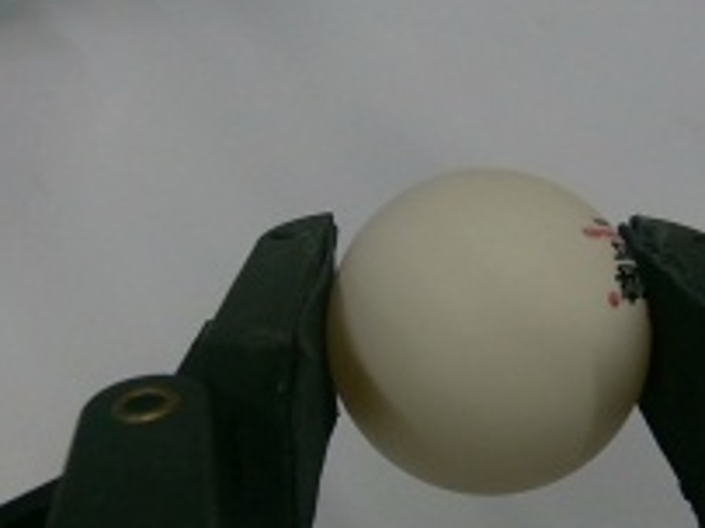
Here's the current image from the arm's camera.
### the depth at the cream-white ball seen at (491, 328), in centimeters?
The camera is 8.0 centimeters from the cream-white ball seen at (491, 328).

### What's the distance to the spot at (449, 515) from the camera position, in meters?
Its depth is about 0.178 meters.

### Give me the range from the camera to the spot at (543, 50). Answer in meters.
Roughly 0.234 meters.

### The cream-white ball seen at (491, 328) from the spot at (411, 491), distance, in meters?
Somewhere around 0.111 meters.

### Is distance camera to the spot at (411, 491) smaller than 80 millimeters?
Nope.

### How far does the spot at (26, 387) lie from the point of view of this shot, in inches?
The spot at (26, 387) sits about 7.3 inches away.

